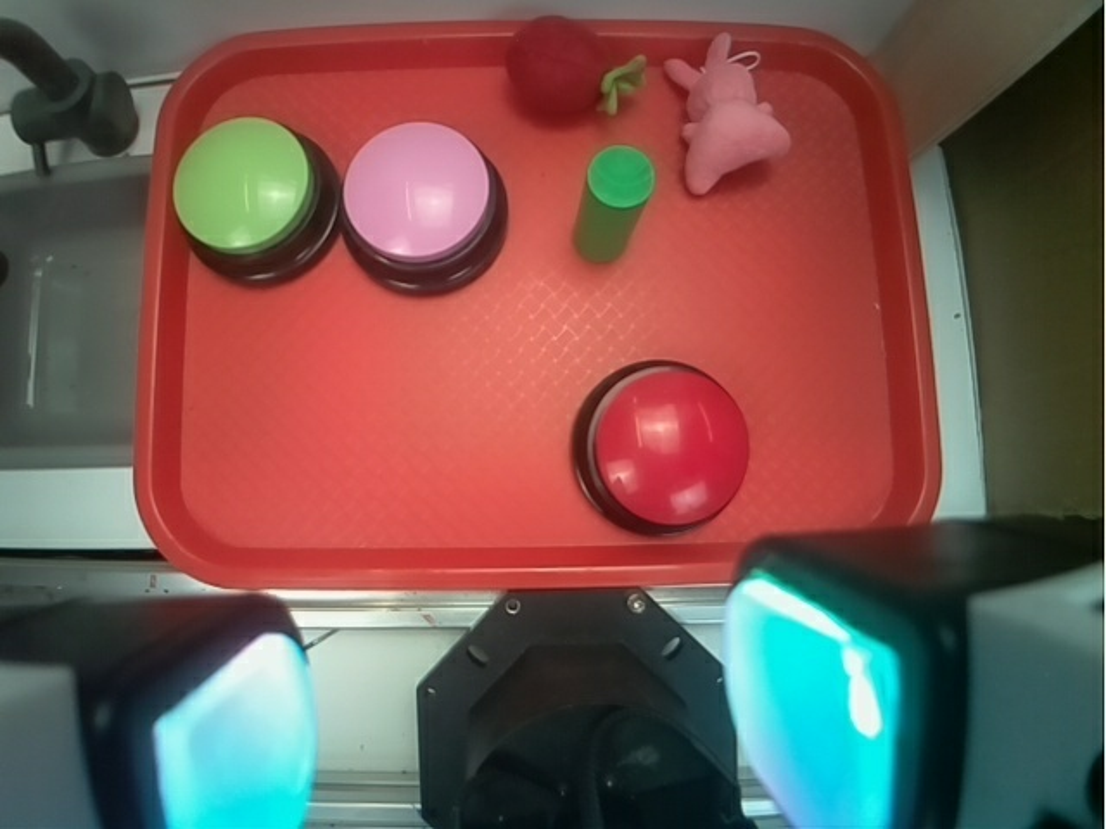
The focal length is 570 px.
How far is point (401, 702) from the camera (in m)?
0.283
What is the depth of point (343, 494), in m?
0.289
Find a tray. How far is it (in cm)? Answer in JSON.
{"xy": [415, 503], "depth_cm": 29.0}
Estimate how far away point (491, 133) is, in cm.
30.2
